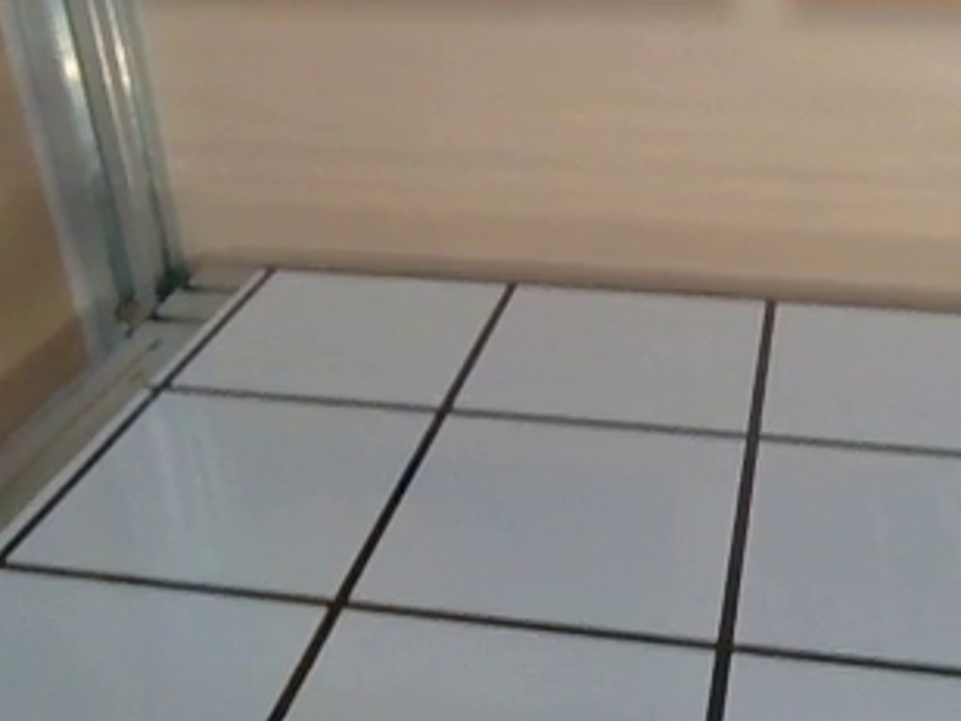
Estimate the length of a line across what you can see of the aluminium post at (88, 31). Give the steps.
Physical size ≈ 5.2 cm
Edges: (9, 52), (138, 18)
Size in the image = √((138 − 9)² + (52 − 18)²) = 133 px
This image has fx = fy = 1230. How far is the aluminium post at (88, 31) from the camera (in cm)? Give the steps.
Distance = focal length × physical size / size in the image = 1230 × 5.2 / 133 = 48.1 cm
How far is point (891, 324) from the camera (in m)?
0.448
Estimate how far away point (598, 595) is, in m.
0.322
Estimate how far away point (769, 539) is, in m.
0.341
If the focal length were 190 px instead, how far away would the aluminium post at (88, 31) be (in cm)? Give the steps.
Distance = focal length × physical size / size in the image = 190 × 5.2 / 133 = 7.4 cm
